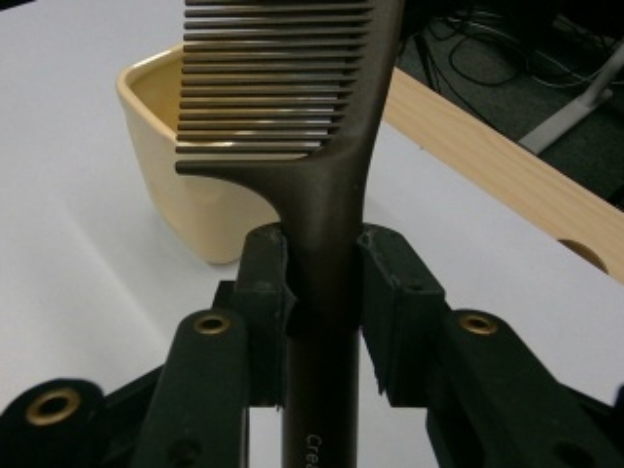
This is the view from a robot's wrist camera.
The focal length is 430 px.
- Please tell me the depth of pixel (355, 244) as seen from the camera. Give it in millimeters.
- 90 millimeters
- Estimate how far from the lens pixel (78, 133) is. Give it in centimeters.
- 33.5 centimeters
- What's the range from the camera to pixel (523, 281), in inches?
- 11.7 inches
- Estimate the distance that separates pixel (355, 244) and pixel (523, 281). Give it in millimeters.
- 249 millimeters
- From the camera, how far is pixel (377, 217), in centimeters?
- 31.7 centimeters
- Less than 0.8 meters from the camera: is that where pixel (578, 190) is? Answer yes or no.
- Yes
